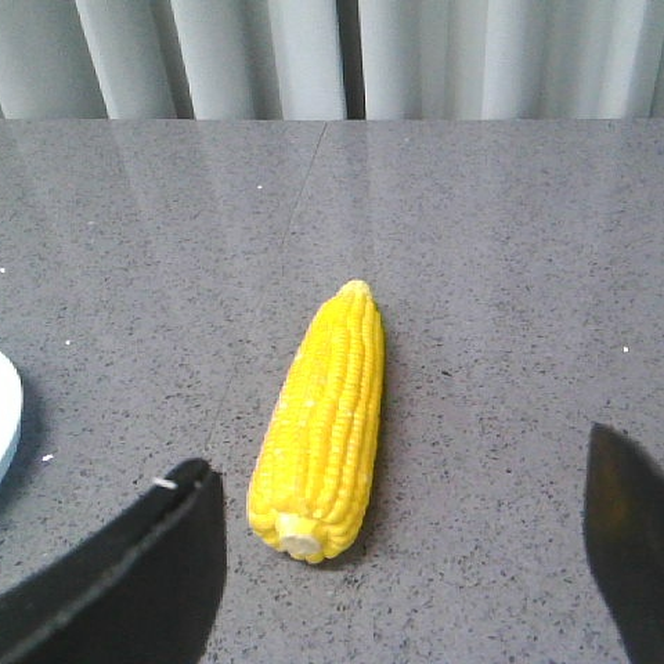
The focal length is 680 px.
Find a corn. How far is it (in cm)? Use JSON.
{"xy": [311, 477], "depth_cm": 27.7}
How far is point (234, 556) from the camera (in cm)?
30.1
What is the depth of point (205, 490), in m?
0.10
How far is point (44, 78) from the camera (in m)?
0.68
